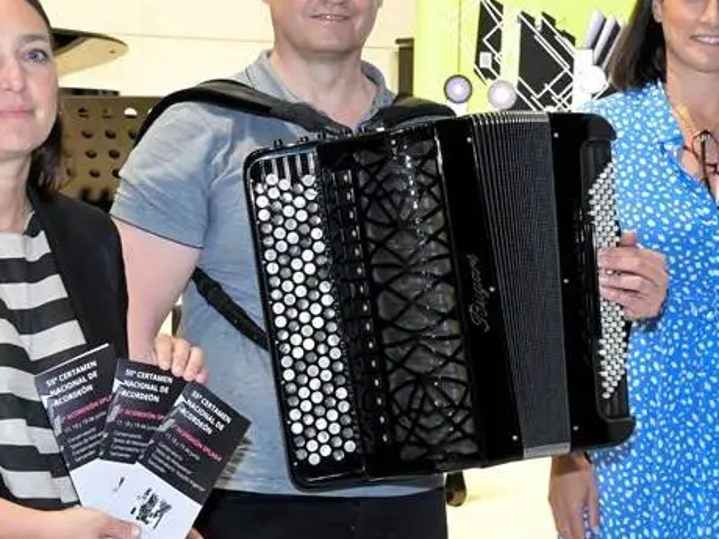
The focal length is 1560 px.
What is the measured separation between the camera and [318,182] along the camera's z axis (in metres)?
1.96

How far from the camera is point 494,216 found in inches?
79.9

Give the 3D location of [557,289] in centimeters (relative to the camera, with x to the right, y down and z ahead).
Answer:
(27, 3, 210)

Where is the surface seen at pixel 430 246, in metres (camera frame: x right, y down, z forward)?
(0.09, -0.03, 2.01)

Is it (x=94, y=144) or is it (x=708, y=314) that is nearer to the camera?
(x=708, y=314)

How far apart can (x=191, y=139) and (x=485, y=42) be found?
1.73 metres

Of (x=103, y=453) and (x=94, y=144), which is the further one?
(x=94, y=144)

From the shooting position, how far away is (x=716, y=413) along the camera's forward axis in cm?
245

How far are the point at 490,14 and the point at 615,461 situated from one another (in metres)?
1.62

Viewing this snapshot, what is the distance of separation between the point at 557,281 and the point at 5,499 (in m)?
0.77

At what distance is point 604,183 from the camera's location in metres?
2.12

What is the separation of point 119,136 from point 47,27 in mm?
2268

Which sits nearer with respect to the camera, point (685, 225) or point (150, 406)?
point (150, 406)

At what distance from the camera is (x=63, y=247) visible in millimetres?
1965

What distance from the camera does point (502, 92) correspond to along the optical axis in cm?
372

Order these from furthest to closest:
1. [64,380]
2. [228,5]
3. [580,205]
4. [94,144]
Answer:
[228,5] → [94,144] → [580,205] → [64,380]

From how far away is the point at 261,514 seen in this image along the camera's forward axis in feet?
7.09

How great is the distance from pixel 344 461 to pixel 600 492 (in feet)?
2.20

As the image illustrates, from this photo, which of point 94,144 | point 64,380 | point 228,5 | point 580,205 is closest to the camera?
point 64,380

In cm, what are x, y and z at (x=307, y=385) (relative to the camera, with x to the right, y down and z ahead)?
(-7, 15, 198)

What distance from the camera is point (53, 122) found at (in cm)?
198

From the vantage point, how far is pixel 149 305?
7.16ft

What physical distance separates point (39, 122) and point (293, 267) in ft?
1.16
